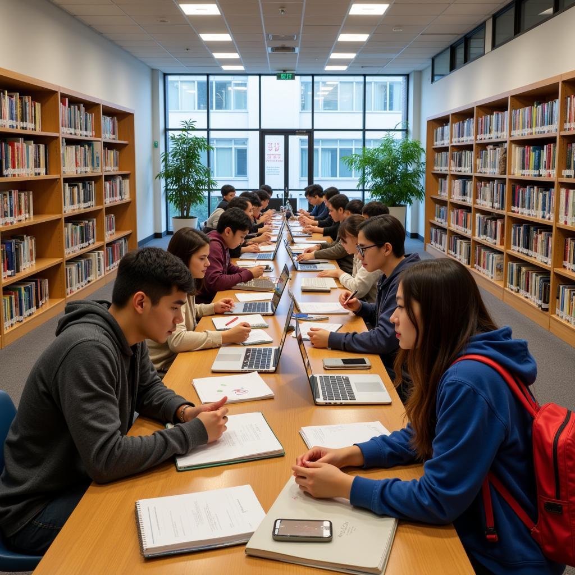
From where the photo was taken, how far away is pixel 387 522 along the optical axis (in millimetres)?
1334

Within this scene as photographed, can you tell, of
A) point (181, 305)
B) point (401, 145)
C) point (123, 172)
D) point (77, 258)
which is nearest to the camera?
point (181, 305)

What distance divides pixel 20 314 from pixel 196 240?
9.31 feet

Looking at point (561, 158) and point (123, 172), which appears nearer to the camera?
point (561, 158)

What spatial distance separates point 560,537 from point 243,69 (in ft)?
37.6

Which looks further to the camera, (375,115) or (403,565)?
(375,115)

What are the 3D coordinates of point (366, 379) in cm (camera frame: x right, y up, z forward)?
(28, -32, 225)

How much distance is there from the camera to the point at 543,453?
126 centimetres

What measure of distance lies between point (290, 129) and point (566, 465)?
1200cm

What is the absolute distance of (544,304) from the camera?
5.62 metres

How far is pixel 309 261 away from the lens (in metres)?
5.08

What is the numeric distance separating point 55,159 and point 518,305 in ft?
15.2

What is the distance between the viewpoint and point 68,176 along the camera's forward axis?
6289 mm

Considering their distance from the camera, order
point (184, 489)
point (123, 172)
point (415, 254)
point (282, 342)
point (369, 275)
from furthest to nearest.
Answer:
1. point (123, 172)
2. point (369, 275)
3. point (415, 254)
4. point (282, 342)
5. point (184, 489)

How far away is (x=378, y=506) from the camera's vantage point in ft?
4.44

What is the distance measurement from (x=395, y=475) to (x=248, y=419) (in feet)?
1.68

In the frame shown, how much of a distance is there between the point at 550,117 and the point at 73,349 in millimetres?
5072

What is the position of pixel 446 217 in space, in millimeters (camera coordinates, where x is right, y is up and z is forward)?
(2286, 1012, 9211)

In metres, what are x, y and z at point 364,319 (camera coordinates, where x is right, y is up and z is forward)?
(0.42, -0.17, 3.45)

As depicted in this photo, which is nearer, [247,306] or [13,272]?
[247,306]

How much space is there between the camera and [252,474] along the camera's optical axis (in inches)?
61.9

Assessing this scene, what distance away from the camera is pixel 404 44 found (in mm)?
9250

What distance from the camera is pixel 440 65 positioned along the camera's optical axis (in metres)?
10.5
